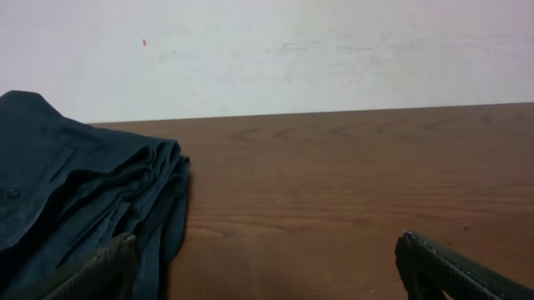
**Question:** Would the hand remain short of the navy garment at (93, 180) following a 300 millimeters forward move along its axis?
(A) Yes
(B) No
**Answer:** B

**Question:** Operator question: is the navy garment to the gripper's left in this view?
(A) Yes
(B) No
**Answer:** A

